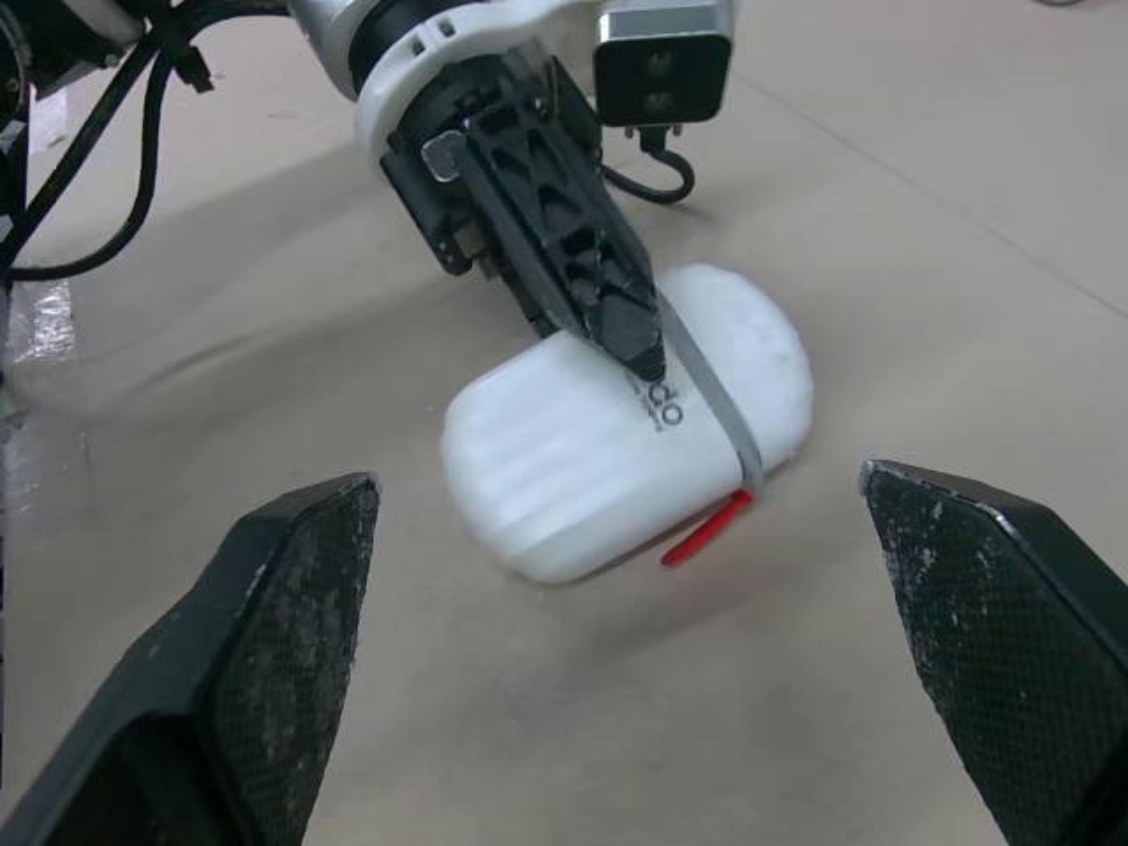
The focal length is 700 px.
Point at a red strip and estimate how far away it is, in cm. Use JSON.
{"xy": [742, 497], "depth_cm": 19.1}
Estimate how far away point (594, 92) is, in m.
0.194
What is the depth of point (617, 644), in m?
0.181
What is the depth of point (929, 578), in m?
0.084
